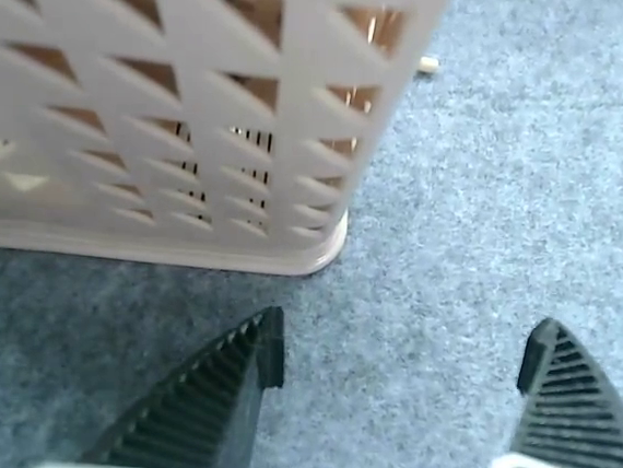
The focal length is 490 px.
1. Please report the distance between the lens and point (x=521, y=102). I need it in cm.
About 20.8 centimeters from the camera.
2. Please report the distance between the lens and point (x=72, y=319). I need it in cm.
About 16.2 centimeters from the camera.
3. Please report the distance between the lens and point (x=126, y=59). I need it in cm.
About 8.0 centimeters from the camera.
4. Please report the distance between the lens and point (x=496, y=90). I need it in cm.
About 20.9 centimeters from the camera.
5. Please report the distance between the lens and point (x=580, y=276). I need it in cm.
About 18.2 centimeters from the camera.
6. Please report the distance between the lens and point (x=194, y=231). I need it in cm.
About 14.7 centimeters from the camera.
